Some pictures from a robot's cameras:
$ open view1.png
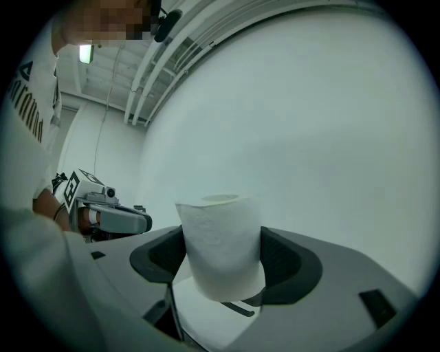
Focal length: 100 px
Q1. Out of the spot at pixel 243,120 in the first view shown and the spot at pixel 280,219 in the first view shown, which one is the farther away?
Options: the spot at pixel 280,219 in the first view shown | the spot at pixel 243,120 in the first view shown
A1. the spot at pixel 243,120 in the first view shown

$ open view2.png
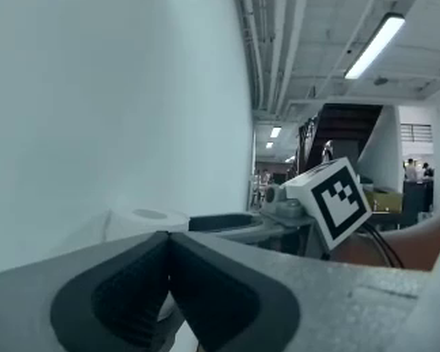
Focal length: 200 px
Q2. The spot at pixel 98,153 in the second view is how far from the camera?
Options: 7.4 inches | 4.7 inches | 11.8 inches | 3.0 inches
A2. 7.4 inches

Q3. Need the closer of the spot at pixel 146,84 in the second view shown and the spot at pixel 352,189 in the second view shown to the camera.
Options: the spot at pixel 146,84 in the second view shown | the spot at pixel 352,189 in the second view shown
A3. the spot at pixel 352,189 in the second view shown

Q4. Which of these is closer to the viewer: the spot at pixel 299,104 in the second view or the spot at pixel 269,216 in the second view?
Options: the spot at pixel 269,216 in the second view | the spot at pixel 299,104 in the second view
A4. the spot at pixel 269,216 in the second view

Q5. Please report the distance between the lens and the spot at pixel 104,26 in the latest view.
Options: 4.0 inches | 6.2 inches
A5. 6.2 inches

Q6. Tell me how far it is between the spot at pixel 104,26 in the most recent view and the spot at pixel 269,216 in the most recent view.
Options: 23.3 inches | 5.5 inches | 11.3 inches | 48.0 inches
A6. 11.3 inches

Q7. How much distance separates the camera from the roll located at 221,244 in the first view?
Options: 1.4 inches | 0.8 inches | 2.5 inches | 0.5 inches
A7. 2.5 inches

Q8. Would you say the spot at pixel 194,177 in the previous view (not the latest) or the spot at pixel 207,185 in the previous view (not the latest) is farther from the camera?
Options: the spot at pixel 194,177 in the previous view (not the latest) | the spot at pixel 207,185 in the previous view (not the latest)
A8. the spot at pixel 194,177 in the previous view (not the latest)

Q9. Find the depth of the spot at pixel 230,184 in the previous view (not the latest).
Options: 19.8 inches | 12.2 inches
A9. 12.2 inches

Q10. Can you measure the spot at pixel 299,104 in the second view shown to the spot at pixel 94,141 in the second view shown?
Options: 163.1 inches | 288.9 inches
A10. 163.1 inches

